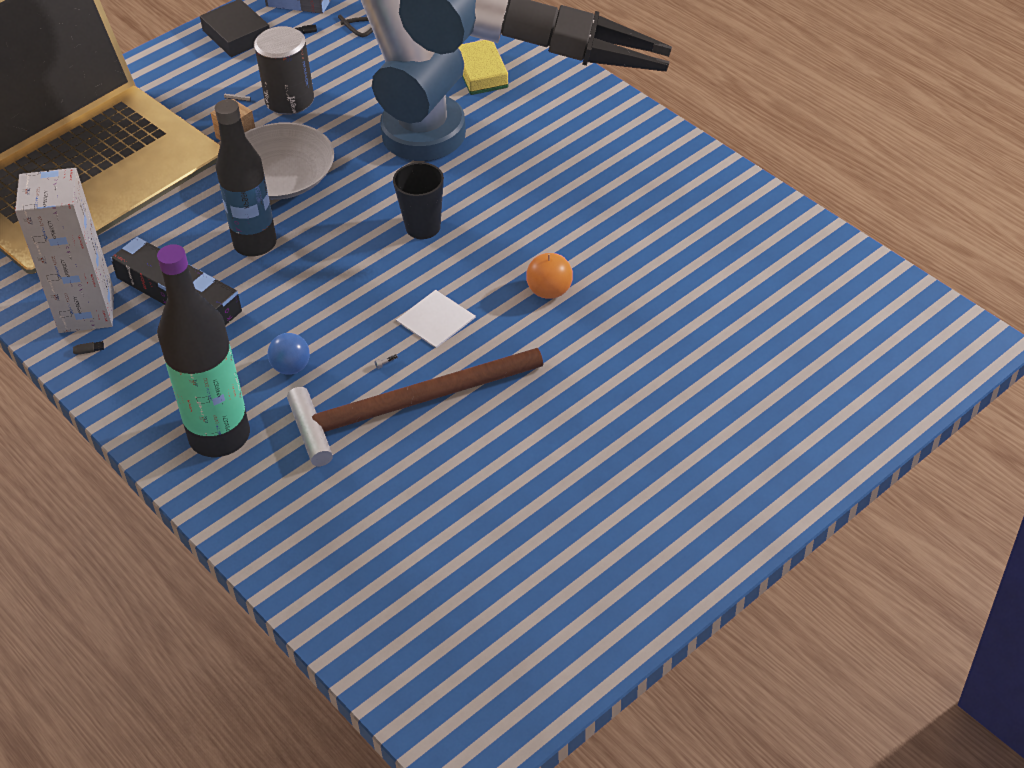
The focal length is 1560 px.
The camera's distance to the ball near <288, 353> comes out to 1.93 meters.
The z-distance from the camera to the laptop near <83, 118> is 2.31 meters.
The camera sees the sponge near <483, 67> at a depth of 2.34 meters.
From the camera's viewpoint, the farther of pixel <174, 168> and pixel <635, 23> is pixel <635, 23>.
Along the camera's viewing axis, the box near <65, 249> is 1.93 meters out.
